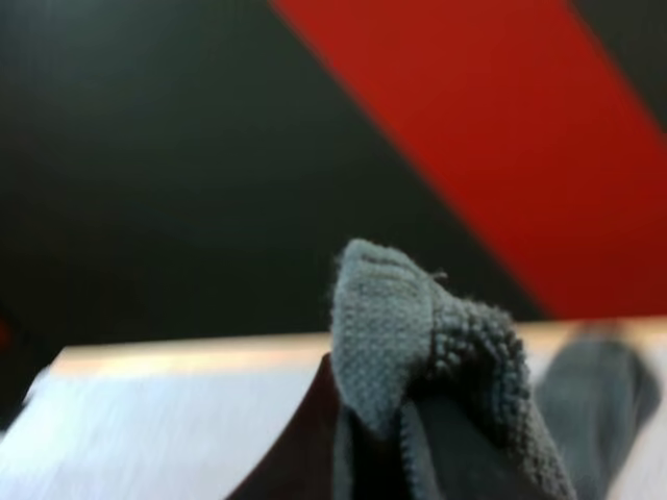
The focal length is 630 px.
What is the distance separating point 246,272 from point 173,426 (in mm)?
310

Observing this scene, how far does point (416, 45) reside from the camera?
25.23 inches

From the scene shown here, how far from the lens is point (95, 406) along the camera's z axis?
2.509 ft

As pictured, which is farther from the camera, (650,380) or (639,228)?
(639,228)

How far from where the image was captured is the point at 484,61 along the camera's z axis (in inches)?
24.85

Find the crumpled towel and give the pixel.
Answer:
(384, 333)

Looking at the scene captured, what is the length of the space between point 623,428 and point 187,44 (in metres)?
0.583

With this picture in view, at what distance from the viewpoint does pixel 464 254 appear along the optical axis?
32.04 inches

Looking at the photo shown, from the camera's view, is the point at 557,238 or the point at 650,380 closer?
the point at 650,380

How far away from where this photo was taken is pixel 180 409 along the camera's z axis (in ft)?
2.319

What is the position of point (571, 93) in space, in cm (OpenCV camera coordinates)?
(22.6, -16.4, 62.7)

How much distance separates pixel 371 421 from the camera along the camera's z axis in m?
0.097

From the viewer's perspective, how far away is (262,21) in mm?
675

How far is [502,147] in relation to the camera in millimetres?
682

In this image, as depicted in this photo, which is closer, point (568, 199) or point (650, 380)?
point (650, 380)

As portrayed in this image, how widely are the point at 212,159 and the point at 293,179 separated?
0.110 m

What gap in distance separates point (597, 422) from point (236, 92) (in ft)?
1.701

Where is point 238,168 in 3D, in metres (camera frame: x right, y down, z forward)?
(-0.132, -0.118, 0.817)
